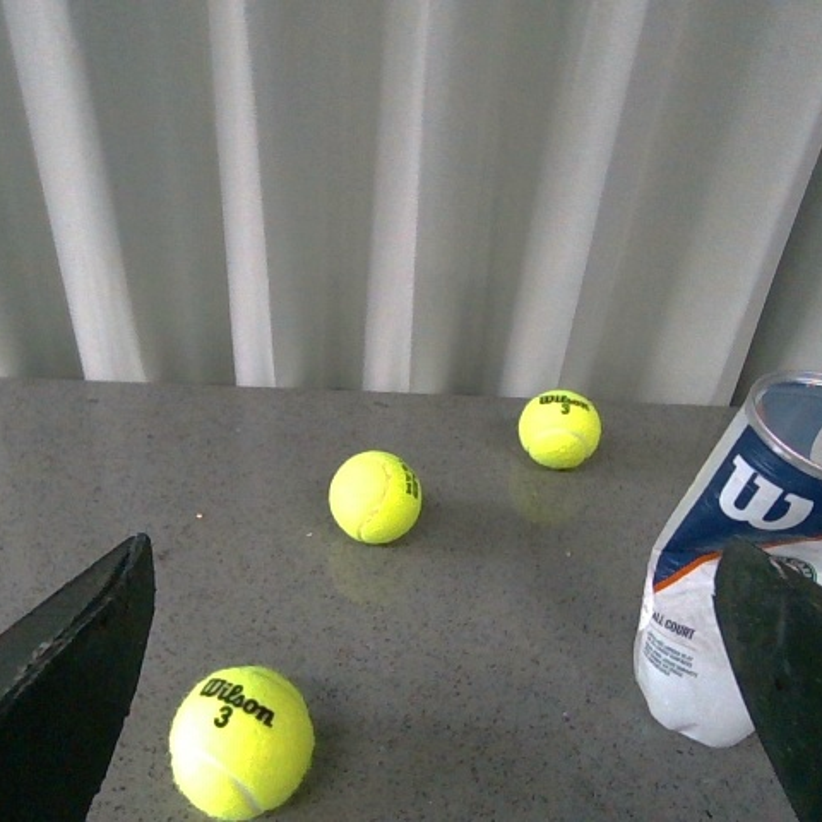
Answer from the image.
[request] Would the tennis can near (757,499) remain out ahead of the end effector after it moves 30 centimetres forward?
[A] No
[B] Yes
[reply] [A]
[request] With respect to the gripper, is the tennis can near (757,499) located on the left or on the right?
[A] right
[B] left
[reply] [A]
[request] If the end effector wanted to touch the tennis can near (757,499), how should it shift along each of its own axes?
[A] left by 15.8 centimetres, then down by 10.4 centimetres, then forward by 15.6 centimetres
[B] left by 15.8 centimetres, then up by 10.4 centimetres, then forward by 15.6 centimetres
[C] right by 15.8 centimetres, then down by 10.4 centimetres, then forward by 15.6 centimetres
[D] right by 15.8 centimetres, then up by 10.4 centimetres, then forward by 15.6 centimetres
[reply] [C]
